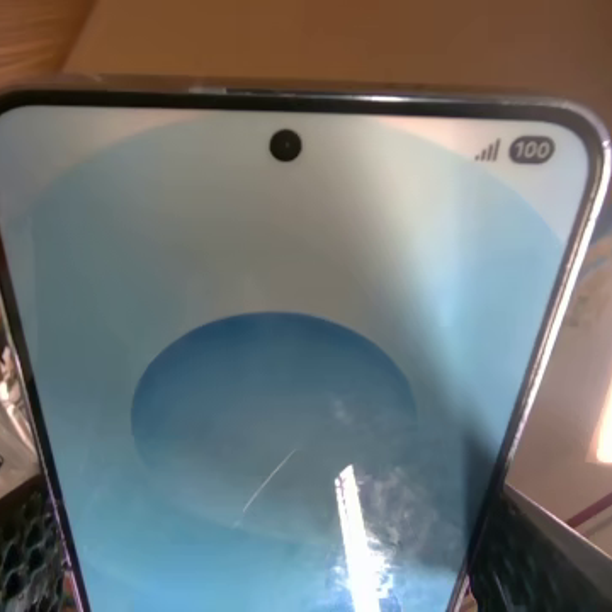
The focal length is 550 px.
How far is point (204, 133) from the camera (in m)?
0.062
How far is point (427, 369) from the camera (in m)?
0.075
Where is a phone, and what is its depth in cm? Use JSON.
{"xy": [288, 255], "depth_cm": 6.8}
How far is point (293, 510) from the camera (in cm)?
8.6
